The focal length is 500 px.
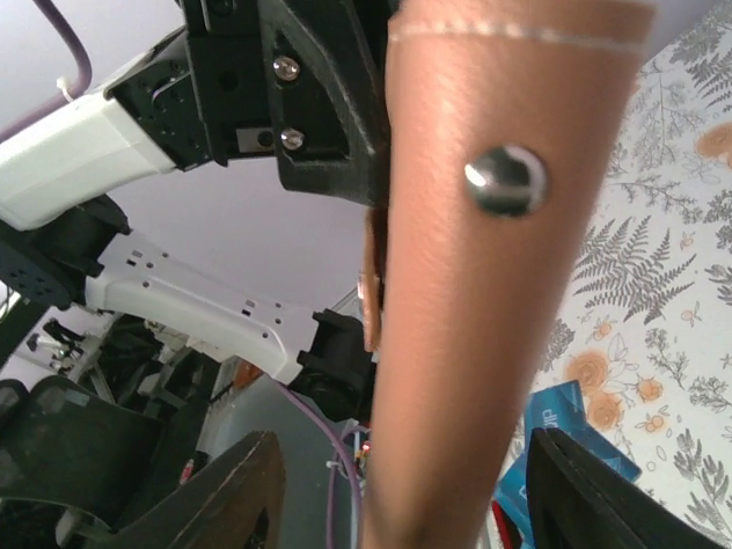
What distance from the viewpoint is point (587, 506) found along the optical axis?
65 millimetres

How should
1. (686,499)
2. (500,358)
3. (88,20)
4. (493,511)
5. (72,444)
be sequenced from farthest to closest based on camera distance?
1. (72,444)
2. (88,20)
3. (493,511)
4. (686,499)
5. (500,358)

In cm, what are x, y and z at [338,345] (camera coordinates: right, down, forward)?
(-2.6, 6.9, 48.6)

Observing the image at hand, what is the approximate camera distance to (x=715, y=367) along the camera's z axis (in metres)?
0.325

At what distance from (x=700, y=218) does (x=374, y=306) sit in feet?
1.379

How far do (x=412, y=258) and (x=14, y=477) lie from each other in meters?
2.461

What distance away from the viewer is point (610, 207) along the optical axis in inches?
19.39

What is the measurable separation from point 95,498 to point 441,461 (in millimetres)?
2419

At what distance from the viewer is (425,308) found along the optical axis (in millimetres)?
65

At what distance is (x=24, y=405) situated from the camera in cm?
213.0

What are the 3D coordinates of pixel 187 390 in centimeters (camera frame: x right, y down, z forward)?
(-84.8, 55.5, 242.4)

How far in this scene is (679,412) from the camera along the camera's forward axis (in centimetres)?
32.8

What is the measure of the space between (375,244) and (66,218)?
0.404 metres

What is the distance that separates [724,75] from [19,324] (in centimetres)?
109.6

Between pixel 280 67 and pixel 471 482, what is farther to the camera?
pixel 280 67

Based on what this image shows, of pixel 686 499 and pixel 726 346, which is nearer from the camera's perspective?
pixel 686 499

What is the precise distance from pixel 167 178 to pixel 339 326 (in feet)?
1.263

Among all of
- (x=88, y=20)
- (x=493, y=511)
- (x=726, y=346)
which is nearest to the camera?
(x=726, y=346)

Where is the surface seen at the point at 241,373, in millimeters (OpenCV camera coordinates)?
(-248, 199, 1015)

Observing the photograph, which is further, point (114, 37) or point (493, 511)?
point (114, 37)

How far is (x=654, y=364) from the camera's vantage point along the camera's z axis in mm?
362

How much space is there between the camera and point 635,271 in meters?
0.424

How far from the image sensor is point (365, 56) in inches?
4.35
